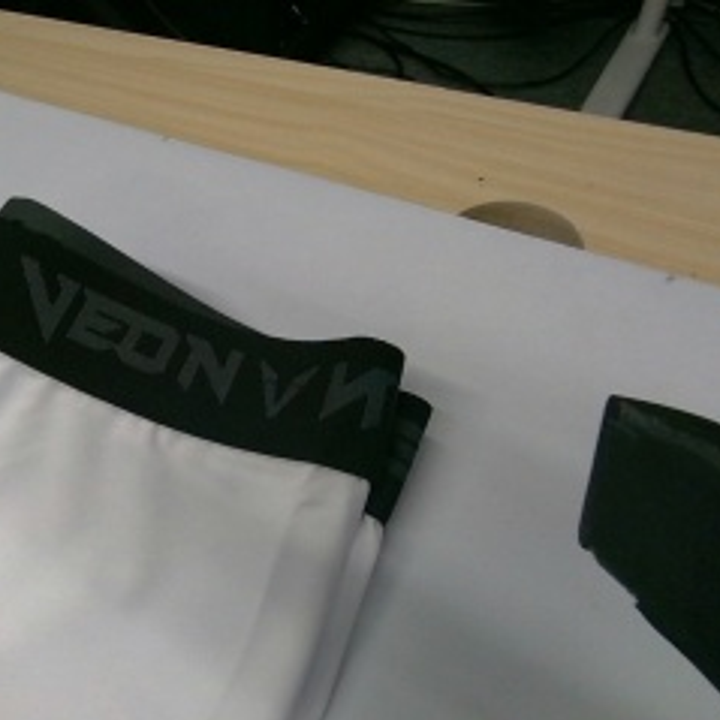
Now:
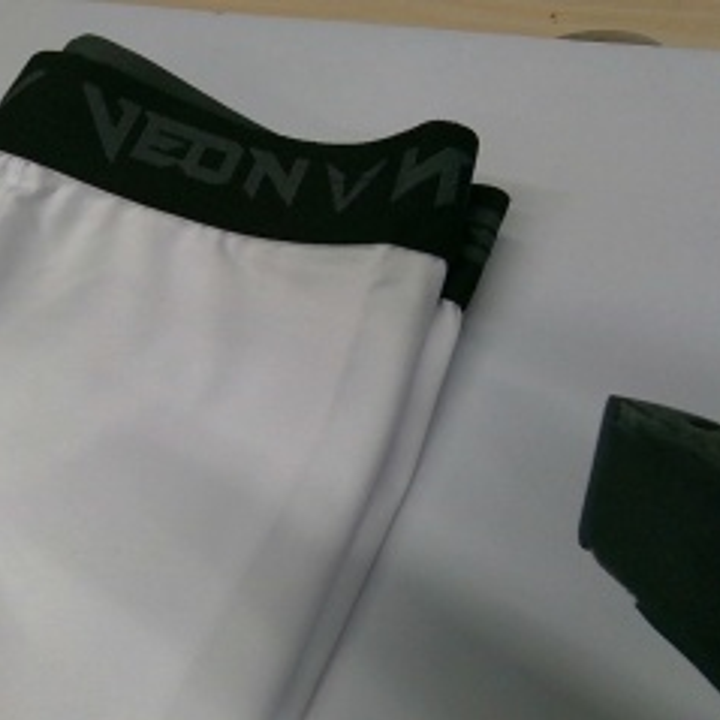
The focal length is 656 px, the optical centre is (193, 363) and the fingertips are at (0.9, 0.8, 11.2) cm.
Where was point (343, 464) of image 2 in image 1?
[263, 695]
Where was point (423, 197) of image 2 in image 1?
[350, 418]
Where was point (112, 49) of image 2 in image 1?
[52, 218]
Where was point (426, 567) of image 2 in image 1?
out of view
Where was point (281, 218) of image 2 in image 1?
[213, 416]
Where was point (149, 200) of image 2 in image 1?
[82, 385]
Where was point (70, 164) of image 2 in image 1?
[5, 341]
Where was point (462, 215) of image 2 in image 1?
[386, 430]
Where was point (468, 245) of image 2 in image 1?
[391, 458]
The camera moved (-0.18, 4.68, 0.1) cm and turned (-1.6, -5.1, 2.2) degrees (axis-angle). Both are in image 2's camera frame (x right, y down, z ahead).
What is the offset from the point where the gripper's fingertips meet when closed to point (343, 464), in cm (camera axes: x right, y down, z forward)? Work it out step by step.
Match in image 1: (263, 695)
Lens distortion: small
Corrected for the turn = (263, 695) rotated by (1.6, 5.1, -2.2) degrees = (334, 673)
Disparity in y = 673 - 464 = 209 px
Pixels from centre = 673 - 363 = 310 px
Depth = (focal length * move down - pixels from centre * move ahead) / disparity = (656 * 4.68 - 310 * 0.1) / 209 = (3070.08 - 31) / 209 = 3039.08 / 209 = 14.5 cm
Right of the camera = (x - centre x) * depth / focal length = (343 - 193) * 14.5 / 656 = 3.3 cm
Down from the camera = (y - centre y) * depth / focal length = (464 - 363) * 14.5 / 656 = 2.2 cm
Offset = (right, down, depth) - fingertips = (3.3, 2.2, 14.5) - (0.9, 0.8, 11.2) = (2.4, 1.4, 3.3) cm
If I closed now, would that point be between the fingertips? no
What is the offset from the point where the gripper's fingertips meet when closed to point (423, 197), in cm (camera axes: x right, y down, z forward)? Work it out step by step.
Match in image 1: (350, 418)
Lens distortion: small
Corrected for the turn = (350, 418) rotated by (1.6, 5.1, -2.2) degrees = (415, 393)
Disparity in y = 393 - 197 = 196 px
Pixels from centre = 393 - 363 = 30 px
Depth = (focal length * move down - pixels from centre * move ahead) / disparity = (656 * 4.68 - 30 * 0.1) / 196 = (3070.08 - 3) / 196 = 3067.08 / 196 = 15.6 cm
Right of the camera = (x - centre x) * depth / focal length = (423 - 193) * 15.6 / 656 = 5.5 cm
Down from the camera = (y - centre y) * depth / focal length = (197 - 363) * 15.6 / 656 = -3.9 cm
Offset = (right, down, depth) - fingertips = (5.5, -3.9, 15.6) - (0.9, 0.8, 11.2) = (4.6, -4.7, 4.4) cm
If I closed now, would that point be between the fingertips? no
